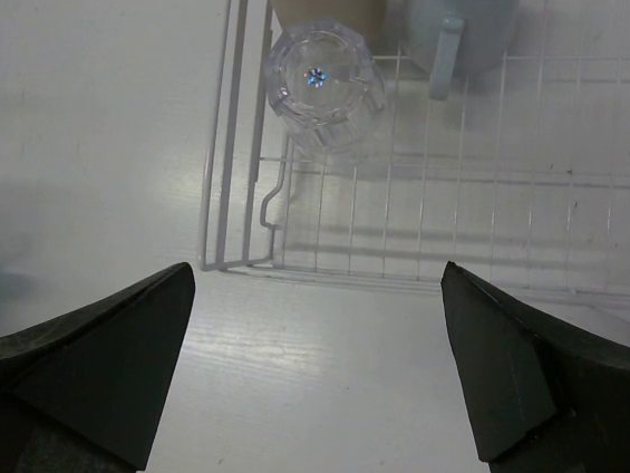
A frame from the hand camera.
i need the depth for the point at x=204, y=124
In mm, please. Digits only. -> 409
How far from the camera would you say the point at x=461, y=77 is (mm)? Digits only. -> 362
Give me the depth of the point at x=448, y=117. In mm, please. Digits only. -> 364
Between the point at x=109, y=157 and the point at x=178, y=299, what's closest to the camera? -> point at x=178, y=299
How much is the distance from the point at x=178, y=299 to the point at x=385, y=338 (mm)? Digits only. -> 264
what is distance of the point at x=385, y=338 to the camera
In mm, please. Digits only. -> 375
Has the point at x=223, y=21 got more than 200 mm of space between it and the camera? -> yes
